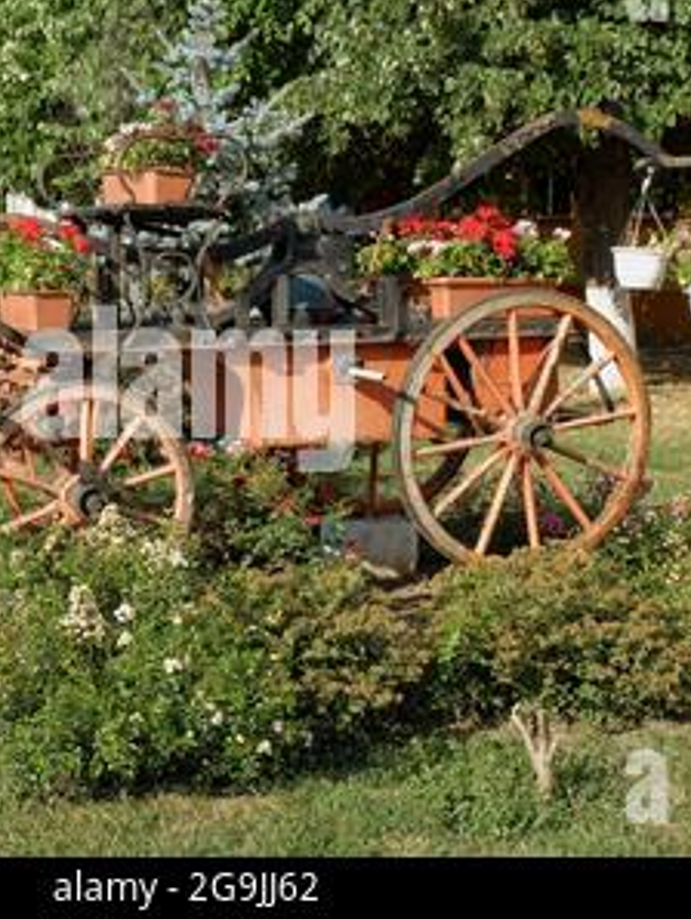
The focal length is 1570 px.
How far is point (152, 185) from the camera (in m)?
5.672
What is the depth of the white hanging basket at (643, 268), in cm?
729.7
